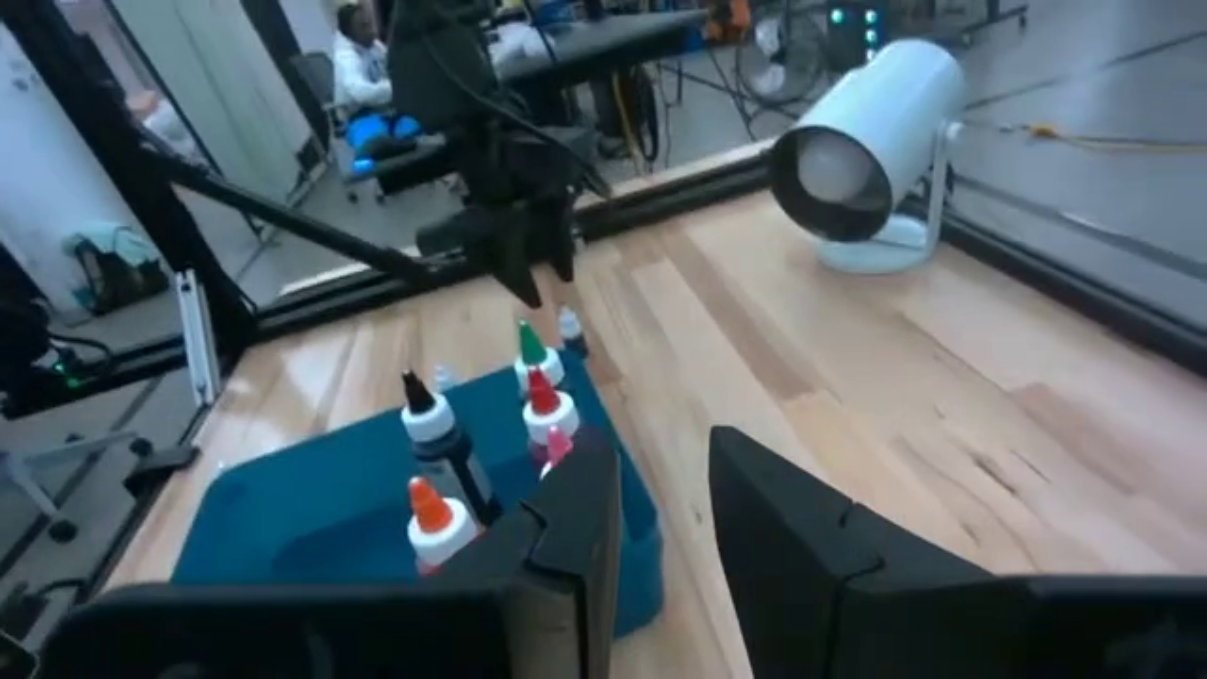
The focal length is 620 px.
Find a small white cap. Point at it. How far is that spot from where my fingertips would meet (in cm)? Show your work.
Where the fingertips would meet: pixel (664, 449), depth ≈ 10.9 cm
Small white cap: pixel (434, 423), depth ≈ 34.3 cm
Ahead = object depth - fingertip depth = 34.3 - 10.9 = 23.4 cm
Right of the fingertips ≈ -10.6 cm
Down from the fingertips ≈ 2.5 cm
Distance = sqrt(ahead^2 + right^2 + down^2) = sqrt(23.4^2 + (-10.6)^2 + 2.5^2) = 25.8 cm
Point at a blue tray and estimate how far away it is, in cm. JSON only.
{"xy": [304, 515], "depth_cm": 42.2}
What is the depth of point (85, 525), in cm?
194.3
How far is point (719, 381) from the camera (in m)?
0.46
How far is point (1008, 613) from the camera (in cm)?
3.8
